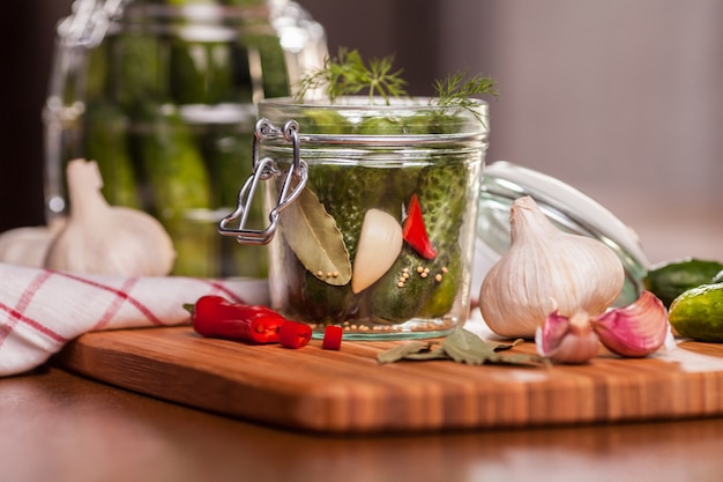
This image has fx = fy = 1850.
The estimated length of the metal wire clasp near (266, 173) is 2.0 inches.
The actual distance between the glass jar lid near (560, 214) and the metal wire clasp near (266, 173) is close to 5.3 inches.
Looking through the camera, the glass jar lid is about 31.0 inches away.
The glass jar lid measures 3.1 inches across.
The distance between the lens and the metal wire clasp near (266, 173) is 28.9 inches.
